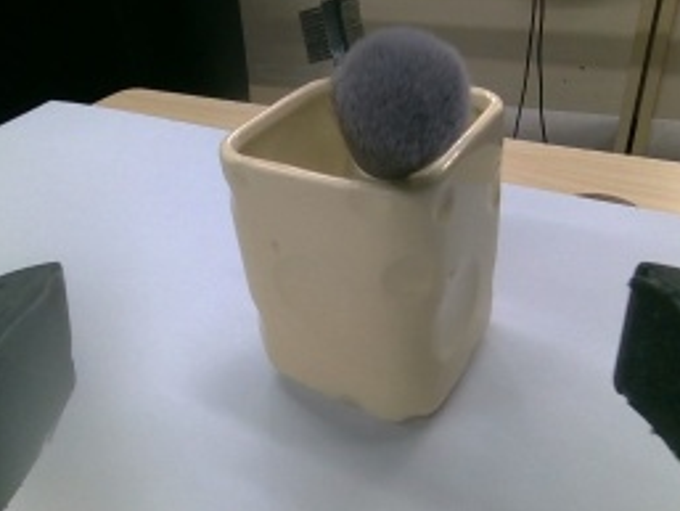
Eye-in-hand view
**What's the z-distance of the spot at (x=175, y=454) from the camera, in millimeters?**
224

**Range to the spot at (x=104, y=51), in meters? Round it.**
1.05

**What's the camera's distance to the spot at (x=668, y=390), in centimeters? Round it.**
8

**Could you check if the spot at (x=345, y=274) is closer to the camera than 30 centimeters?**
Yep

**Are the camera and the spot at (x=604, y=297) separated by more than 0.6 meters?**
Nope

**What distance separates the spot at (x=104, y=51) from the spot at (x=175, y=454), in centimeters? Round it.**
103

